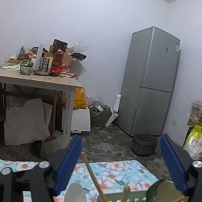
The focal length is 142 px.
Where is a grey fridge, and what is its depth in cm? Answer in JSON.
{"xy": [150, 83], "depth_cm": 196.1}
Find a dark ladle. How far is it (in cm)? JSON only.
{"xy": [158, 192], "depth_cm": 22.0}
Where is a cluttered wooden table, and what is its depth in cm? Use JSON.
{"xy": [12, 76], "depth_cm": 71.6}
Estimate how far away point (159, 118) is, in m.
2.203
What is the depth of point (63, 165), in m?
0.081
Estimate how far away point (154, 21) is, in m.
2.429
